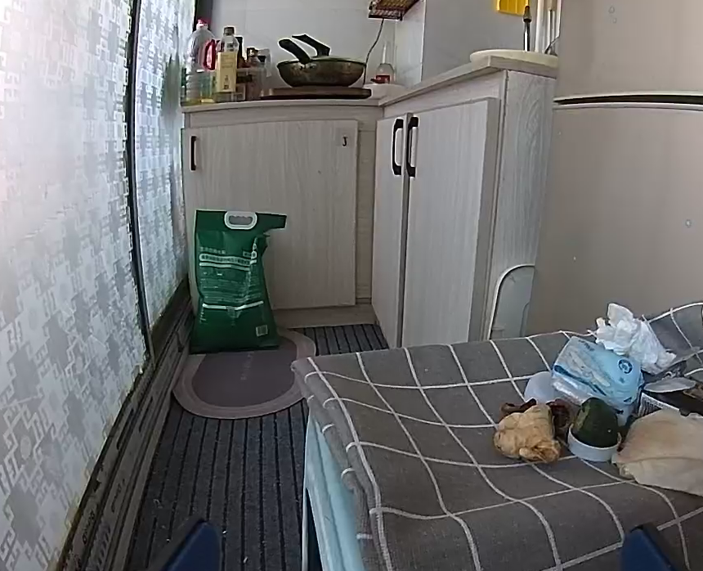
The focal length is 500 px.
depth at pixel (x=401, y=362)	12.7 inches
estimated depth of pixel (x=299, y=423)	42.4 inches
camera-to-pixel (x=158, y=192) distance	53.9 inches
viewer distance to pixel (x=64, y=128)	25.4 inches
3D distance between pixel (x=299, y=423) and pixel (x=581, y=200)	30.4 inches
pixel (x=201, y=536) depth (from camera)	3.7 inches
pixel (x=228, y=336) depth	56.3 inches
